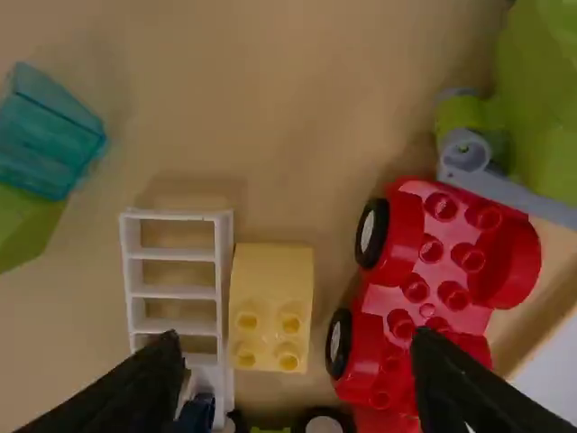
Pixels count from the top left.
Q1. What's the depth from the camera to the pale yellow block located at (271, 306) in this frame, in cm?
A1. 13.5

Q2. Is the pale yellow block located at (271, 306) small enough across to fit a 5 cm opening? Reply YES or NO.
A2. YES

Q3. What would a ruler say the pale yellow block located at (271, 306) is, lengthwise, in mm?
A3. 51

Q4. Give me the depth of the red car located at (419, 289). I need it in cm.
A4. 13.3

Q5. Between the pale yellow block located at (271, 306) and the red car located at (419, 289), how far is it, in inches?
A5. 2.2

